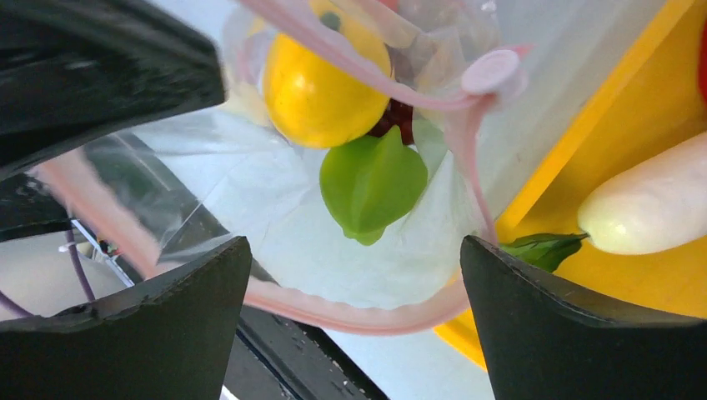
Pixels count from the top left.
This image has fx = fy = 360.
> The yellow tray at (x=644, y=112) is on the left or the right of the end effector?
For the yellow tray at (x=644, y=112), it's right.
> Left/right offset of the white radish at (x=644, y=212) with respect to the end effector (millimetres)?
From here, 185 mm to the right.
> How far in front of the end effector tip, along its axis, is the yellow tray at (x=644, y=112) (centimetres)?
Around 13.8 cm forward.
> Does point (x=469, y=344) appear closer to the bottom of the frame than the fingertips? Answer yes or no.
Yes.
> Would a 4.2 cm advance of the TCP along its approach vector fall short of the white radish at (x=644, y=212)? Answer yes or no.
Yes
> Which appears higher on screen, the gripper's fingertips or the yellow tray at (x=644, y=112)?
The yellow tray at (x=644, y=112) is higher in the picture.
